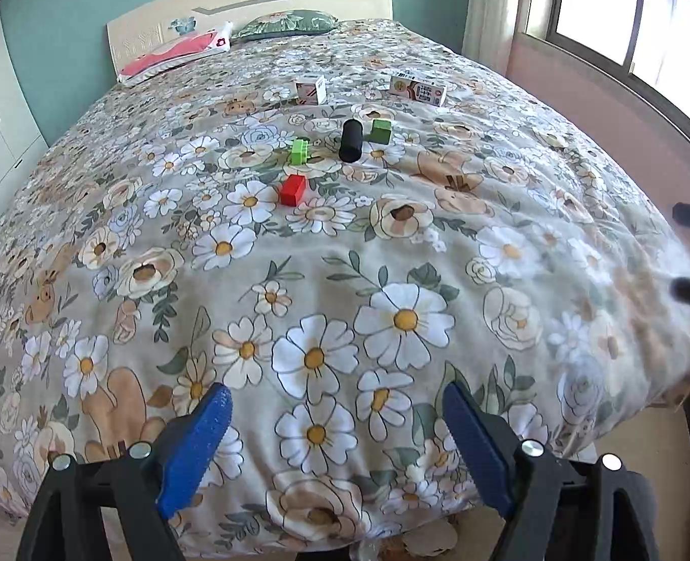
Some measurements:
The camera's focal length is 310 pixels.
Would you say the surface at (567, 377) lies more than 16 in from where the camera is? No.
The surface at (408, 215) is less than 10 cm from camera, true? No.
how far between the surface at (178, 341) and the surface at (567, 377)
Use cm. My estimate is 36.5 cm.
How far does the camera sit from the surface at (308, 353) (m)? It's roughly 0.254 m from the lens.
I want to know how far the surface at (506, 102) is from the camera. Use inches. Its depth is about 24.2 in.
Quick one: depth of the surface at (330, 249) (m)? About 0.316 m.
